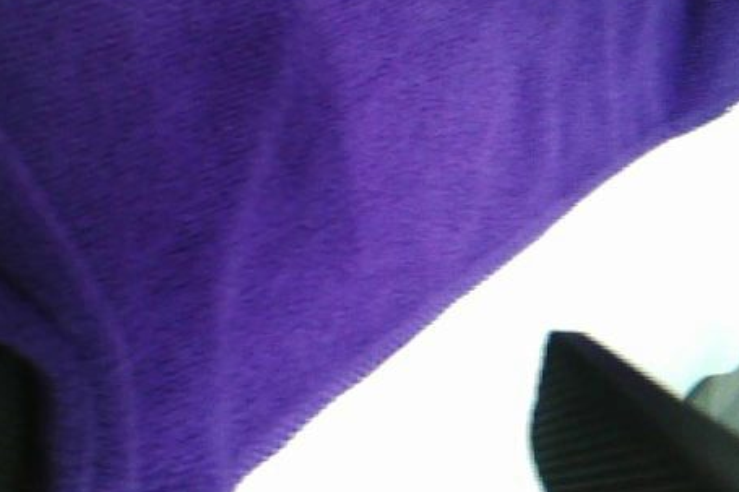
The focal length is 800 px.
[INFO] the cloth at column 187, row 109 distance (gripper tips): 5 centimetres
